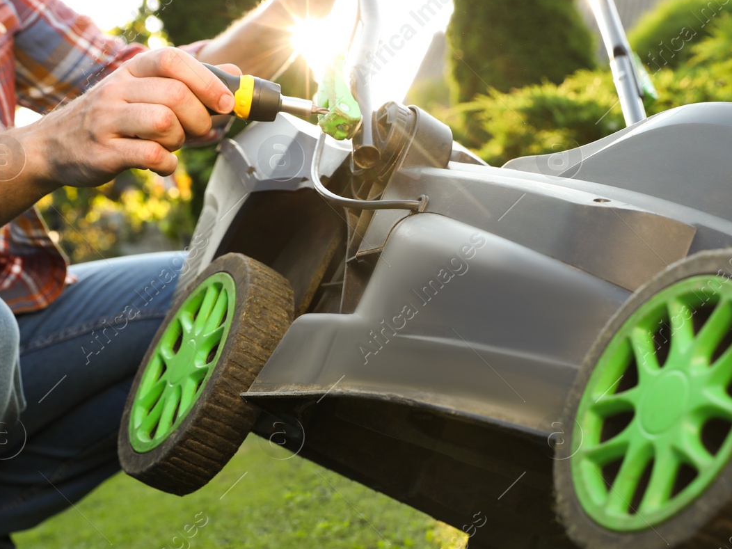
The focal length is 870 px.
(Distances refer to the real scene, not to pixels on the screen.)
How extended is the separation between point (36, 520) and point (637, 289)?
1.73 metres

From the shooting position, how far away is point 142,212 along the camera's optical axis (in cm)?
1362

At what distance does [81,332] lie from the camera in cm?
208

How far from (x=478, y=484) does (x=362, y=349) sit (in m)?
0.36

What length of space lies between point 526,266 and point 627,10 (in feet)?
66.3

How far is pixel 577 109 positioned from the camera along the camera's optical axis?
12.1 feet

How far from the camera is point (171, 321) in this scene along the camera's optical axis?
1.51 m

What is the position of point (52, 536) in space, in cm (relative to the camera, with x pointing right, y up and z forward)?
(-128, -108, 362)

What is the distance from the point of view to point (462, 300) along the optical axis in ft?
3.33

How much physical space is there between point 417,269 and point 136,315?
1.18m

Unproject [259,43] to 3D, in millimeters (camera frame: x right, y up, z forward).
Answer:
(-248, 544, 2082)

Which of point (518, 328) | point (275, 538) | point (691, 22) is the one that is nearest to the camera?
point (518, 328)

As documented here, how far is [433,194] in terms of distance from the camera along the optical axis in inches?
46.8

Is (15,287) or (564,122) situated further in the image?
(564,122)

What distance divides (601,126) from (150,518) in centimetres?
242

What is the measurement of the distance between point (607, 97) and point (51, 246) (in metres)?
2.59

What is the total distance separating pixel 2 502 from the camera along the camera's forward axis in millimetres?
2109

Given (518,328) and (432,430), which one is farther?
(432,430)

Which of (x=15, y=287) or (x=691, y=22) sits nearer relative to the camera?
(x=15, y=287)

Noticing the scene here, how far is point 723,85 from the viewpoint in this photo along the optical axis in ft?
12.5

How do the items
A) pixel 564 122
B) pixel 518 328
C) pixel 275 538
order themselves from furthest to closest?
pixel 564 122 > pixel 275 538 > pixel 518 328

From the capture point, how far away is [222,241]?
1.63 m

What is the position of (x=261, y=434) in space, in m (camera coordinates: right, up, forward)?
(-0.16, -0.24, 1.33)
